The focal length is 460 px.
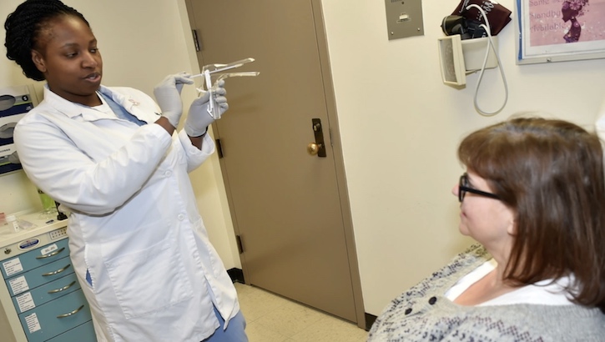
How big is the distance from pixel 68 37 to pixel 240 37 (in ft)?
3.47

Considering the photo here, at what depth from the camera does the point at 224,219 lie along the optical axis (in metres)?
2.85

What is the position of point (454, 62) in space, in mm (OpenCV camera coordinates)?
(488, -347, 1467)

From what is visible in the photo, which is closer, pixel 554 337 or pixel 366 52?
pixel 554 337

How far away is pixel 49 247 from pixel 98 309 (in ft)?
2.10

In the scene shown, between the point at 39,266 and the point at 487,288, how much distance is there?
1716 mm

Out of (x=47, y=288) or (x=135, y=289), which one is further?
(x=47, y=288)

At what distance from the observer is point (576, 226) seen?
2.88 feet

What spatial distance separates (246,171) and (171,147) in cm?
105

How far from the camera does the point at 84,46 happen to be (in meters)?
1.33

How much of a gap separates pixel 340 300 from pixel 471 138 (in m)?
1.50

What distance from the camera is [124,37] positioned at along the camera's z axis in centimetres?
238

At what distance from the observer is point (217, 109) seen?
1505mm

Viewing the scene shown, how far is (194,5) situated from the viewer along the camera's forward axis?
246 centimetres

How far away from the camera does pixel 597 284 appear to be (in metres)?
0.87

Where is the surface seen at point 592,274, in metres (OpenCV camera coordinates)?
(0.56, 0.20, 0.87)

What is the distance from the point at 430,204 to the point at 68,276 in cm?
155

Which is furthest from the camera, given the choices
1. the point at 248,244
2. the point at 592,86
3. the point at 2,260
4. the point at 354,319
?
the point at 248,244

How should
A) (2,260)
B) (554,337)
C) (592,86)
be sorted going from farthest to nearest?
(2,260) → (592,86) → (554,337)

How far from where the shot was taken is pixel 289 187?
2334 millimetres

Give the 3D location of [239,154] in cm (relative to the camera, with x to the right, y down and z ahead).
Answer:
(-35, -9, 254)

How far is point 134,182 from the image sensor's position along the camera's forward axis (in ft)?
4.09
